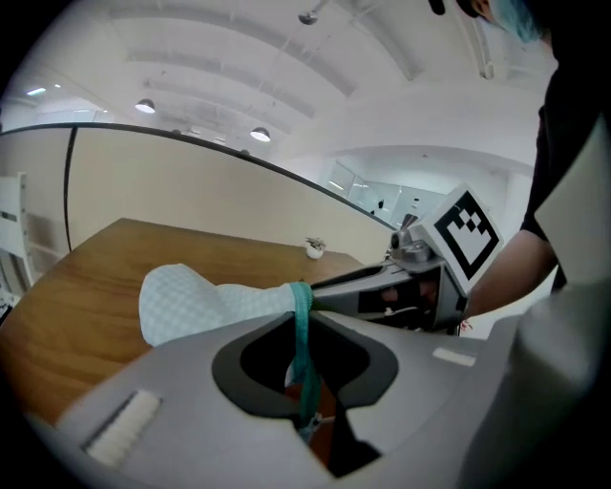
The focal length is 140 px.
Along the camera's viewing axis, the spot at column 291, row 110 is 3.21 m out.
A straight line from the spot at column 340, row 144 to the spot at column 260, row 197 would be 3.01 m long.
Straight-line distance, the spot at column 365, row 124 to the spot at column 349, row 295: 3.23 m.
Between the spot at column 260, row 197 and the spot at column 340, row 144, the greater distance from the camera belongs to the spot at column 340, row 144.
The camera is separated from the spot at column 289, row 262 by 0.44 m.
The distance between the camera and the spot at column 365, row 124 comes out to 2.13 m.
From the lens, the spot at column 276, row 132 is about 4.18 m away.
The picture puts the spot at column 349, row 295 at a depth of 0.12 m.
